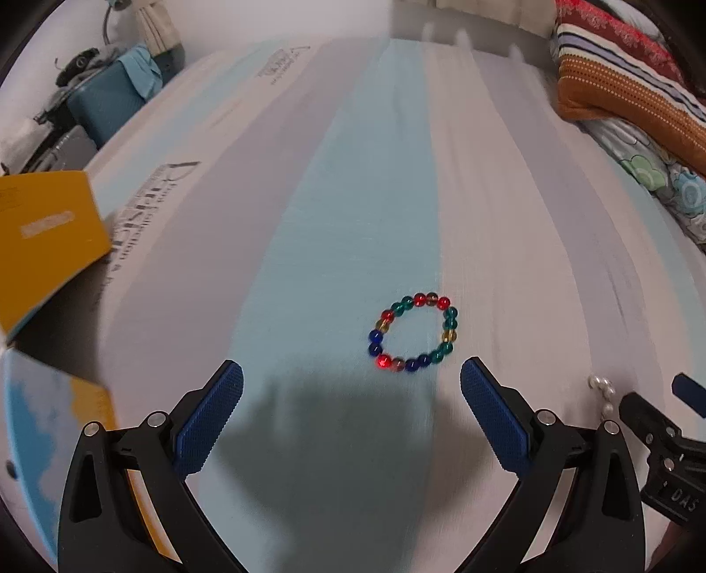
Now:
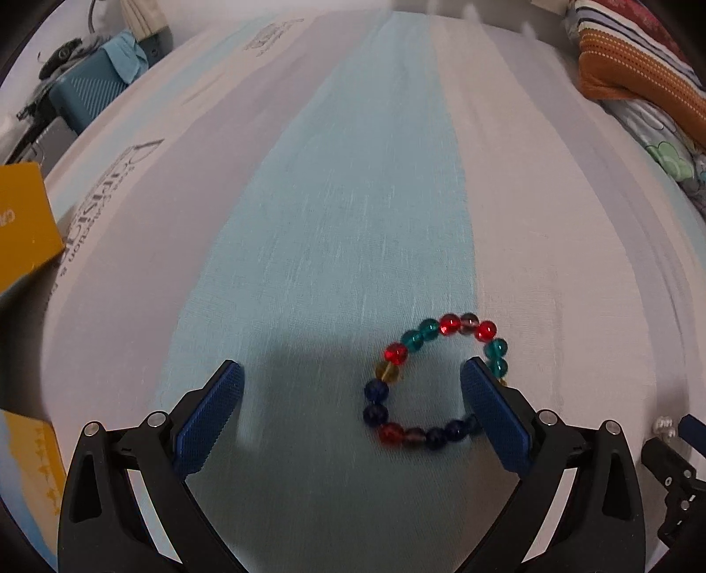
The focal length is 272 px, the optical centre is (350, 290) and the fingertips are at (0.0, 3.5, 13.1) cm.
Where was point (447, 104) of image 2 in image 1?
[431, 136]
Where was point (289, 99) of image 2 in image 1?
[307, 133]
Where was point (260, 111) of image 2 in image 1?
[283, 141]
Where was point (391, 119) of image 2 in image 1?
[387, 153]
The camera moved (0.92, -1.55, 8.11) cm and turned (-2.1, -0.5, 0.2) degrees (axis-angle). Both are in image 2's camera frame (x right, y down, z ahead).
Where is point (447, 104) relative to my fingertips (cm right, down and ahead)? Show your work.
Match in image 1: (431, 136)
Lens distortion: too large to triangulate
Estimated depth ≈ 21.7 cm
Right of the camera ≈ 9.9 cm
Down from the camera ≈ -18.9 cm
From the fingertips = (right, down, depth) − fingertips = (9.9, -18.9, 21.7) − (0.0, 3.5, 13.1) = (9.9, -22.4, 8.6) cm
Between the fingers? no
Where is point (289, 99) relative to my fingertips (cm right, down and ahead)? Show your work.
Match in image 1: (307, 133)
Lens distortion: too large to triangulate
Estimated depth ≈ 23.5 cm
Right of the camera ≈ -6.5 cm
Down from the camera ≈ -20.5 cm
From the fingertips = (right, down, depth) − fingertips = (-6.5, -20.5, 23.5) − (0.0, 3.5, 13.1) = (-6.5, -24.0, 10.4) cm
Between the fingers? no
